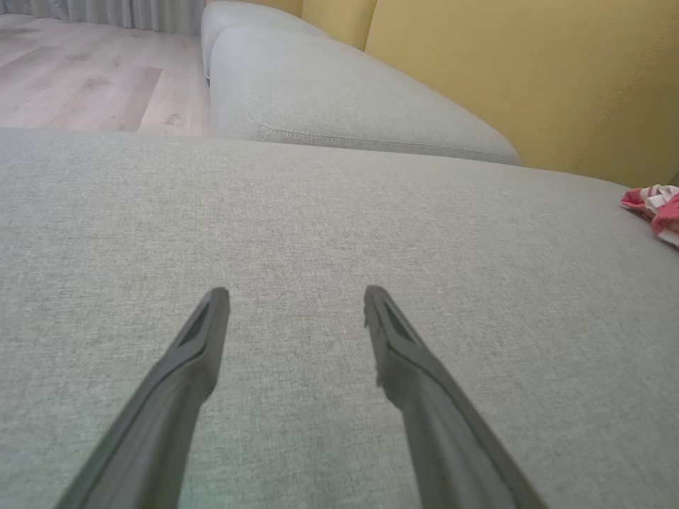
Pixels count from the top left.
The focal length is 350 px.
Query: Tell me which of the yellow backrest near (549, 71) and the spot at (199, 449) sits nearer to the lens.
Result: the spot at (199, 449)
